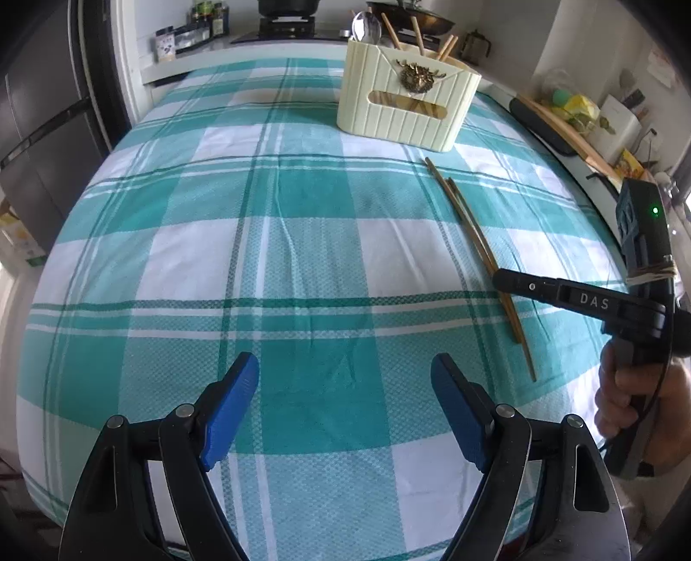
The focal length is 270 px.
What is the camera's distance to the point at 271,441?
12.6 cm

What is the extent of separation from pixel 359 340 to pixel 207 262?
0.125m

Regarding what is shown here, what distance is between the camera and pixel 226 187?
22.6cm

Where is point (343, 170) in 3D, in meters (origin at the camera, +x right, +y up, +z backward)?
(-0.001, 0.113, -0.259)

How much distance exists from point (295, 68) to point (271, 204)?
0.499m

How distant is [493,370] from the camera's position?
0.544ft

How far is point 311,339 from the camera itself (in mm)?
163

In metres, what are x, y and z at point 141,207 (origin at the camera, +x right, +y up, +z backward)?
(-0.204, 0.075, -0.203)

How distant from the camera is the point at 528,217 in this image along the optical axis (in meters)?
0.276

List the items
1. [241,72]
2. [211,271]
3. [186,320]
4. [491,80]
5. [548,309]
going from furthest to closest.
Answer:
[491,80] → [241,72] → [548,309] → [211,271] → [186,320]

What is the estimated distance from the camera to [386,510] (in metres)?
0.109

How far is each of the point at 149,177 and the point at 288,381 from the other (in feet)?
0.886

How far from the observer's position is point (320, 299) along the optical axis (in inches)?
7.06

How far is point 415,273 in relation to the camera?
0.201 m

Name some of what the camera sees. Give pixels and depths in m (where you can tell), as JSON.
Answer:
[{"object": "cream ribbed utensil holder", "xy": [405, 103], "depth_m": 0.261}, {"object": "cutting board", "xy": [557, 125]}, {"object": "dark fridge", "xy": [39, 107]}]

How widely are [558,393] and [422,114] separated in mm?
329

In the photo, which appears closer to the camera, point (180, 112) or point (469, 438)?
point (469, 438)

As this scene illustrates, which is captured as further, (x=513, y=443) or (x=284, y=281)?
(x=284, y=281)
